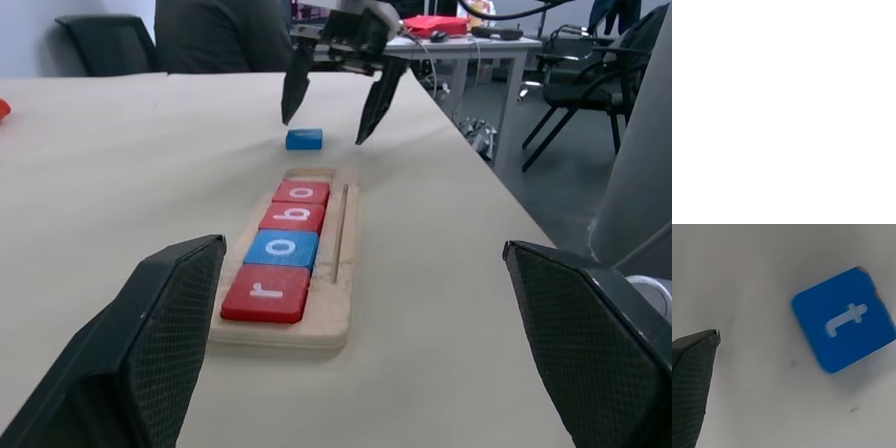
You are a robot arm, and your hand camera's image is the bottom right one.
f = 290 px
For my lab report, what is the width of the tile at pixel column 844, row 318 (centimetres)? Roughly 3.1 cm
